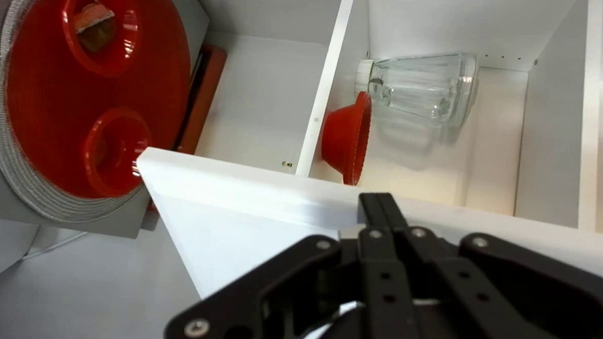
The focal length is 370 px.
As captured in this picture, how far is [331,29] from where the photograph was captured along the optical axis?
2.965 feet

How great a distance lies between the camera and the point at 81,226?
2.208 ft

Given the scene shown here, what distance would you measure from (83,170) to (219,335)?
0.622 metres

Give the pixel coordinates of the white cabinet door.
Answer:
(226, 210)

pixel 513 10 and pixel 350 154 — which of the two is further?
pixel 513 10

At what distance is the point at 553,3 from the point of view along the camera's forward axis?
0.628 m

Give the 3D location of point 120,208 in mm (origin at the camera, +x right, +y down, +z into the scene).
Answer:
(-362, 77, 758)

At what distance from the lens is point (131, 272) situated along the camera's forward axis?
0.866 m

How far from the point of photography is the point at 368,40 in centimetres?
81.7

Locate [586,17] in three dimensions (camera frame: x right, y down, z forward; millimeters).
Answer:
(424, -227, 550)

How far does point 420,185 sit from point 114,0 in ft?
2.099

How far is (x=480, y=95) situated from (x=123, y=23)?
705 millimetres

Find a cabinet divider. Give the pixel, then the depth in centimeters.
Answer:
(553, 118), 61.1 centimeters

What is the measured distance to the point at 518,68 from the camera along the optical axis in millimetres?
796

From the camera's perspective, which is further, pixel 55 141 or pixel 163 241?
pixel 163 241

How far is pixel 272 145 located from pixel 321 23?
313 millimetres

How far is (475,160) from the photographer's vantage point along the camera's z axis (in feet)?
2.515

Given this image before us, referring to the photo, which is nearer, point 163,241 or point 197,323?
point 197,323

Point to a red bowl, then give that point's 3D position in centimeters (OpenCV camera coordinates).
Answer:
[341,138], at (5.8, -4.5, 54.6)

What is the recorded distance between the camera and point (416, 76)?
2.341 feet

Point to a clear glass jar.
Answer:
[425,88]
